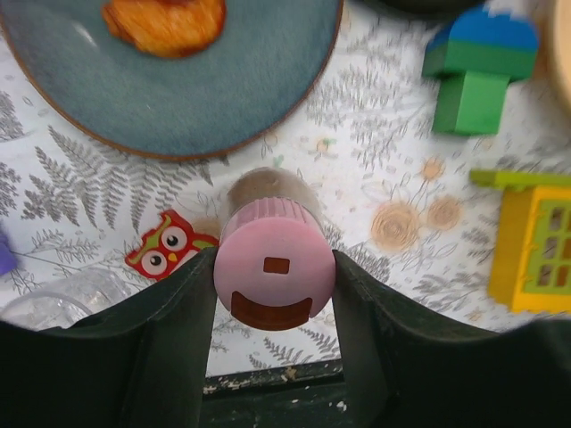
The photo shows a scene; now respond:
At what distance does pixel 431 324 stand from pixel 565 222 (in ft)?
0.841

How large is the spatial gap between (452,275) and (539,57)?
0.182 meters

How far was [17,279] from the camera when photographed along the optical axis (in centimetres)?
26.2

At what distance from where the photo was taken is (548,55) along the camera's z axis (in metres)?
0.260

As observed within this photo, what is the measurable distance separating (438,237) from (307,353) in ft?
0.476

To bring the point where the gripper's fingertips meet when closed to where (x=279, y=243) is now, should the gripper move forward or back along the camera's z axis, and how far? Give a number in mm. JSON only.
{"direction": "back", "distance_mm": 23}

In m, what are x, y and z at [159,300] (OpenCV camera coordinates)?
(-0.031, 0.022, 0.090)

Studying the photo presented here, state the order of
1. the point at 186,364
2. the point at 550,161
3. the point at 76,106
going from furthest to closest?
the point at 550,161 → the point at 76,106 → the point at 186,364

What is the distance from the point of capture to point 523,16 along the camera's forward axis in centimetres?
25.9

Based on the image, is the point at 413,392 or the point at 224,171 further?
the point at 224,171

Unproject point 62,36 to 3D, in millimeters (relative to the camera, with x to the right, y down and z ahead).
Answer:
(-139, -116, 221)

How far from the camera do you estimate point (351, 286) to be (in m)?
0.109

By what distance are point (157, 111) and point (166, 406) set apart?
0.200m

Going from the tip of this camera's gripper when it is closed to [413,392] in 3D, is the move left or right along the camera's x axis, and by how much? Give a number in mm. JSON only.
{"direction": "right", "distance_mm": 25}

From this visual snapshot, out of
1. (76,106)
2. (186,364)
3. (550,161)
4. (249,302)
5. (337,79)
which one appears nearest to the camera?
(186,364)

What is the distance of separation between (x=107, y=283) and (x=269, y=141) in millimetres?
163

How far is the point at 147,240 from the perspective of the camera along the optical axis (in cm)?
24.7

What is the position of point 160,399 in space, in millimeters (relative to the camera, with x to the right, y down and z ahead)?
(-27, 41, 79)

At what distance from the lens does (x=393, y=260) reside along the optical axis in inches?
11.23

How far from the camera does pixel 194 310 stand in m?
0.109

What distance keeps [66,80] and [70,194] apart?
0.080m

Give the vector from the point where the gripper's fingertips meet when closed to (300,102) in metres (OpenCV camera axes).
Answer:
(0.016, -0.093, 0.080)

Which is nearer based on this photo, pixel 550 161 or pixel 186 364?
pixel 186 364

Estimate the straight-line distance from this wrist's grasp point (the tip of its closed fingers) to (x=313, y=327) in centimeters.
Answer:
16.1

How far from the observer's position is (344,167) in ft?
0.879

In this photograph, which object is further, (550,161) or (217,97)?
(550,161)

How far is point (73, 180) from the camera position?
25.2 centimetres
